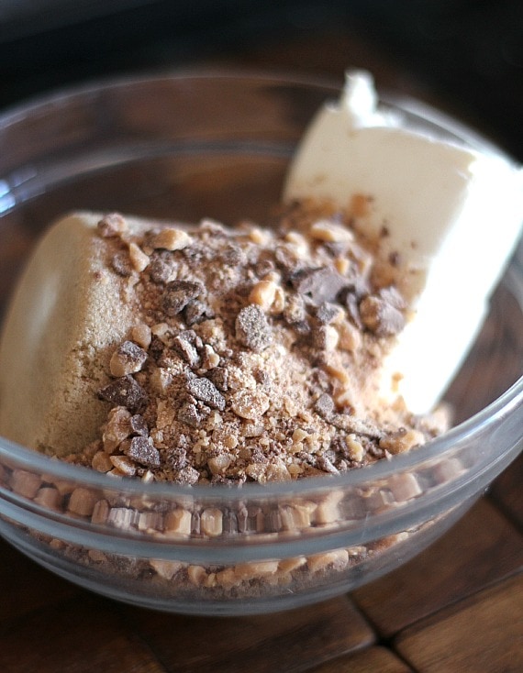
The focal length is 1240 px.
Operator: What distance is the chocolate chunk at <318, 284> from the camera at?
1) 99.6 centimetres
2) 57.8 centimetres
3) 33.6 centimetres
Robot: 3
